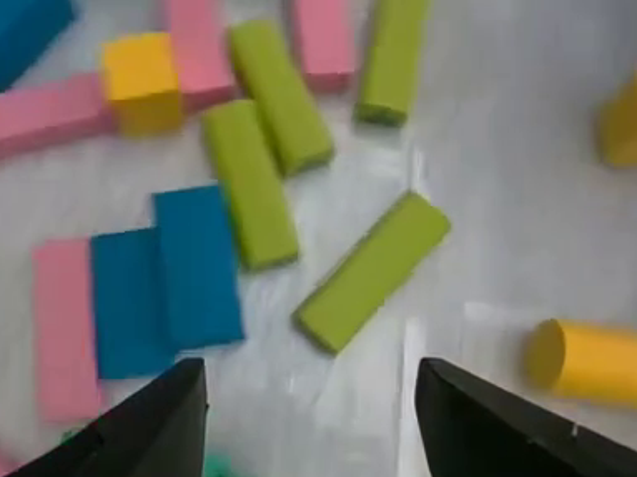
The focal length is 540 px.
Give the distance from the end effector fingertips to the yellow block at pixel (x=599, y=364).
A. 9.3 cm
B. 15.3 cm
C. 5.7 cm
B
What lateral offset separates the pink bar at pixel (x=67, y=373) from the gripper's fingertips?
A. left by 8.7 cm
B. right by 8.7 cm
A
How far forward must the end effector still travel before its fingertips draw even with the blue block at pixel (x=137, y=351)?
A. 5.5 cm
B. 10.0 cm
B
what sideways move puts the gripper in line with the blue block at pixel (x=137, y=351)?
A. left by 5.9 cm
B. right by 5.9 cm
A
